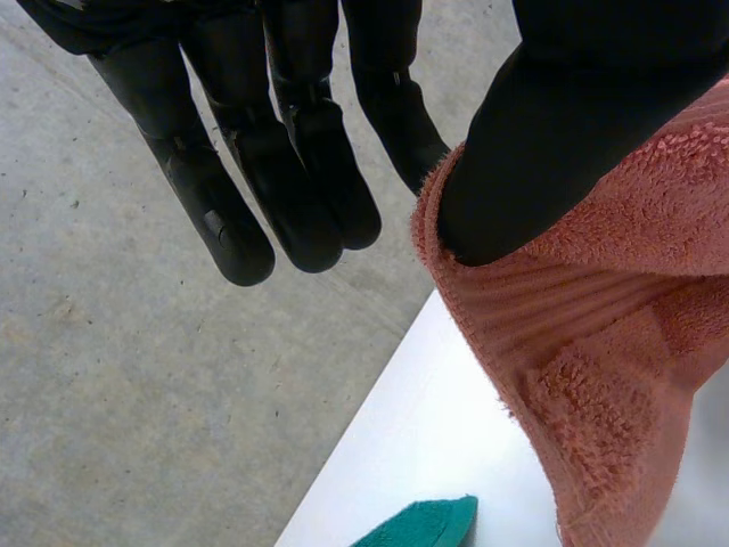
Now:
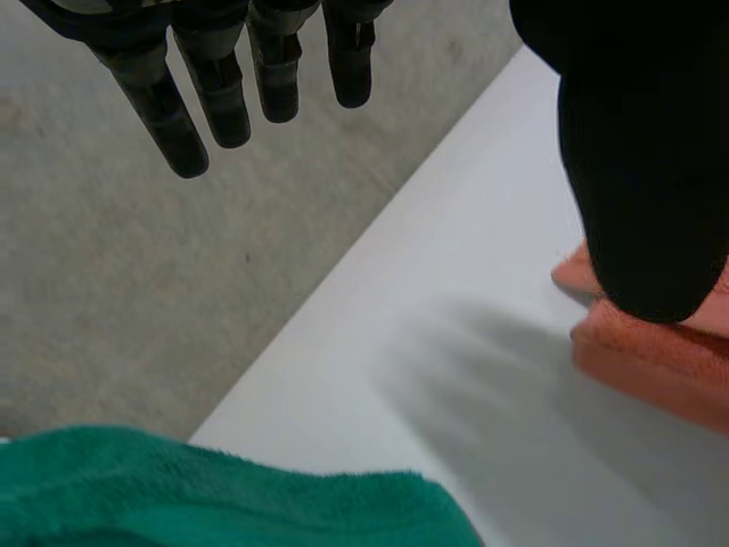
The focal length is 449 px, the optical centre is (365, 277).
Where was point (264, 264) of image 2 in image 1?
[293, 417]
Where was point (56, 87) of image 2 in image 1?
[105, 282]
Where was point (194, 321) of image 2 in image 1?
[228, 485]
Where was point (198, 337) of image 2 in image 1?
[233, 502]
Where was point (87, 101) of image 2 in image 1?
[130, 290]
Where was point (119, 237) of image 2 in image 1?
[156, 409]
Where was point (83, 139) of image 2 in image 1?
[126, 323]
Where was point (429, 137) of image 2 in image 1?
[427, 281]
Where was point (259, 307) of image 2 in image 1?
[290, 461]
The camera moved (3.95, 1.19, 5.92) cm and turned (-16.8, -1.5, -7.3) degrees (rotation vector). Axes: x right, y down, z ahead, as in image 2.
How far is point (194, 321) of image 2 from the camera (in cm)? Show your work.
In image 1: (228, 485)
Lens distortion: small
With the camera's turn undone = (228, 485) rotated by (16.8, 1.5, 7.3) degrees = (236, 324)
Disparity in x = 236 - 194 = 42 px
Pixels from centre = 236 - 365 = -129 px
Depth = (focal length · move right - pixels from centre · move ahead) / disparity = (449 · 3.95 - (-129) · 5.92) / 42 = (1773.55 - (-763.68)) / 42 = 2537.23 / 42 = 60.4 cm
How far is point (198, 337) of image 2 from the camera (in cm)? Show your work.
In image 1: (233, 502)
Lens distortion: small
With the camera's turn undone = (233, 502) rotated by (16.8, 1.5, 7.3) degrees = (240, 338)
Disparity in x = 240 - 198 = 42 px
Pixels from centre = 240 - 365 = -125 px
Depth = (focal length · move right - pixels from centre · move ahead) / disparity = (449 · 3.95 - (-125) · 5.92) / 42 = (1773.55 - (-740)) / 42 = 2513.55 / 42 = 59.8 cm
